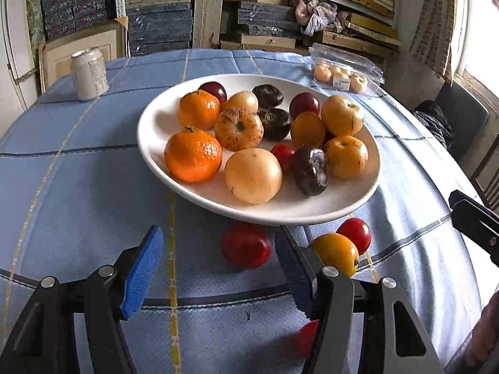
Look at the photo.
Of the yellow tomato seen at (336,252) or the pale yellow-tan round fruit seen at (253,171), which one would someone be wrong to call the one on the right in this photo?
the pale yellow-tan round fruit
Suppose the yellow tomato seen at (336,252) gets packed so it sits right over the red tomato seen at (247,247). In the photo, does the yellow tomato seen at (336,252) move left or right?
left
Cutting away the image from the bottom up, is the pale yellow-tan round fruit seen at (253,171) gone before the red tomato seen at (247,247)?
no
